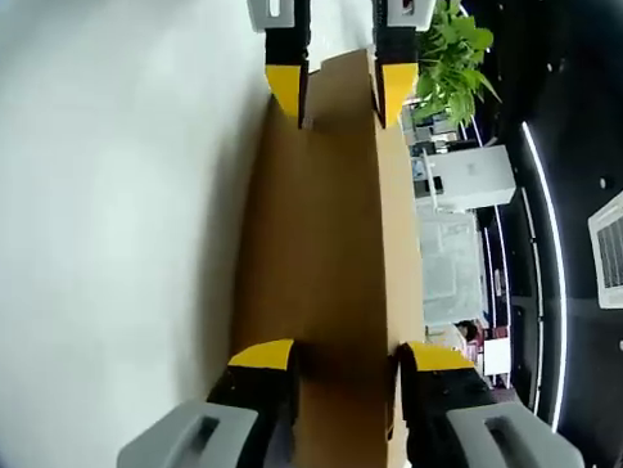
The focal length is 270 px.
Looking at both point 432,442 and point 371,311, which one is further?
point 371,311

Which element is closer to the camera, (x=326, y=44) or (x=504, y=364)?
(x=326, y=44)

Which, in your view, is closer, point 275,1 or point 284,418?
point 284,418

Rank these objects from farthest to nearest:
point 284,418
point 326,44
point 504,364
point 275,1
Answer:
point 504,364
point 326,44
point 275,1
point 284,418

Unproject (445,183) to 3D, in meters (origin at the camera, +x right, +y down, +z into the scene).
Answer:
(2.615, -0.993, 4.797)

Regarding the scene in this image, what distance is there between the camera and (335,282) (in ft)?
0.384

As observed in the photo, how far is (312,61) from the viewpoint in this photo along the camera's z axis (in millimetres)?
303

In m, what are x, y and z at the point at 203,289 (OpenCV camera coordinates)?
(-0.060, 0.031, 0.139)

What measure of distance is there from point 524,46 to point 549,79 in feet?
2.227

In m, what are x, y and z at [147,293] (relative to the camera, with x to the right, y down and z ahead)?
(-0.078, 0.028, 0.108)

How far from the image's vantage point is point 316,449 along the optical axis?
91mm

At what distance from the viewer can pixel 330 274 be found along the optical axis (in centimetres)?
12.0

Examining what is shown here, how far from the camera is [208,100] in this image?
5.99 inches

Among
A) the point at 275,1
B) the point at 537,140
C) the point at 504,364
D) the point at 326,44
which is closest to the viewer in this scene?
the point at 275,1

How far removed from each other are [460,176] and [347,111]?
5.449m

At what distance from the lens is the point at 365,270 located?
111mm

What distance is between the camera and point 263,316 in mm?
136

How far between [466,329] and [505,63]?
4102 mm

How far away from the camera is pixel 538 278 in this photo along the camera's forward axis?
11.139ft

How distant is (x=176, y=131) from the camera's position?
5.15 inches

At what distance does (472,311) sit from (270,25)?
1100mm

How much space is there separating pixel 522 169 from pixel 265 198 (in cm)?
529.0

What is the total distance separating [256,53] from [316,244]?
0.186 meters
